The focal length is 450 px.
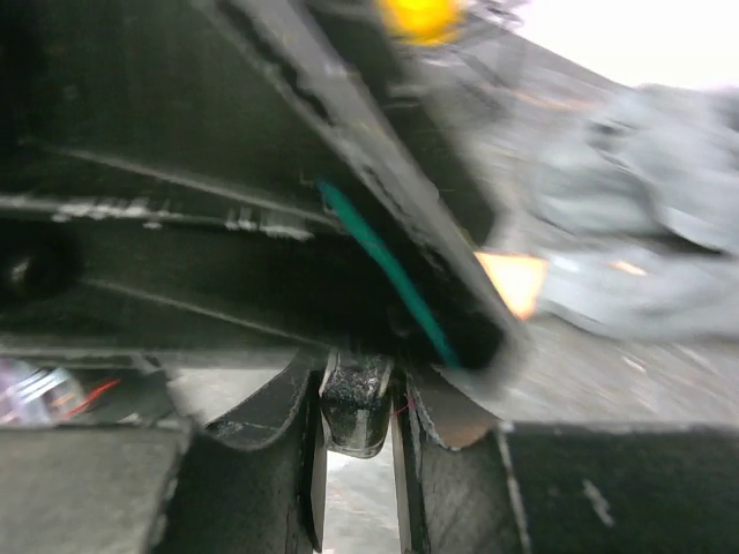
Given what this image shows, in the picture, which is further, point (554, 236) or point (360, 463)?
point (554, 236)

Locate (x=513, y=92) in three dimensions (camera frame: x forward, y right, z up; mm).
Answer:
(654, 213, 270)

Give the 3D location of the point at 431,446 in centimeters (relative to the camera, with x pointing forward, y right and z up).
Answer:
(6.8, 1.0, -2.5)

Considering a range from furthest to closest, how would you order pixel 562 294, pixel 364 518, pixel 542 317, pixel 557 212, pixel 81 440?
1. pixel 557 212
2. pixel 542 317
3. pixel 562 294
4. pixel 364 518
5. pixel 81 440

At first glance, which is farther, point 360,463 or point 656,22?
point 656,22

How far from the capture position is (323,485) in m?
0.13

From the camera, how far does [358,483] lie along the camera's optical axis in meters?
0.40

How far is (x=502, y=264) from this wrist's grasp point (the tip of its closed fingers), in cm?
34.4

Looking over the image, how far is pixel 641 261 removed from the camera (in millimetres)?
429

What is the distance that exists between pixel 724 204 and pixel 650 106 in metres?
0.14

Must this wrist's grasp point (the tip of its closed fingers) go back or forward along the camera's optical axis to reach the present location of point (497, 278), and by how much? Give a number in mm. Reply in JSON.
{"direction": "forward", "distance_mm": 303}

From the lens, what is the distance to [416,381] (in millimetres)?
98

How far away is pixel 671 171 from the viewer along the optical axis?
479mm

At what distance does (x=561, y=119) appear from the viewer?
2.017ft

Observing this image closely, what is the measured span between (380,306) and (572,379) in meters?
0.38

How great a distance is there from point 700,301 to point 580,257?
111 mm

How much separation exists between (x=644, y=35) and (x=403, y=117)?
687 mm

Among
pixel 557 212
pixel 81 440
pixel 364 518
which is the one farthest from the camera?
pixel 557 212

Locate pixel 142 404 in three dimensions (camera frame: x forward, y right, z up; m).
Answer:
(0.444, -0.223, -0.125)

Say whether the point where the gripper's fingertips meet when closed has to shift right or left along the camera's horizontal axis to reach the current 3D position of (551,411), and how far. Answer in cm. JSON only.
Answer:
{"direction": "right", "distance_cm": 17.1}

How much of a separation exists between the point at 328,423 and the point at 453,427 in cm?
4.8

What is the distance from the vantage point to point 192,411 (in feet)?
1.46

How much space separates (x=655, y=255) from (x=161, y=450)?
50.3cm

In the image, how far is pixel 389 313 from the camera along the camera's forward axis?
10.8 cm

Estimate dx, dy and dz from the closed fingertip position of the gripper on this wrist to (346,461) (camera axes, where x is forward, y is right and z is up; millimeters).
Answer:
(257, -16, -144)

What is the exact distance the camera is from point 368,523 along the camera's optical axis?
377 millimetres

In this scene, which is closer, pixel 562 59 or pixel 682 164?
pixel 682 164
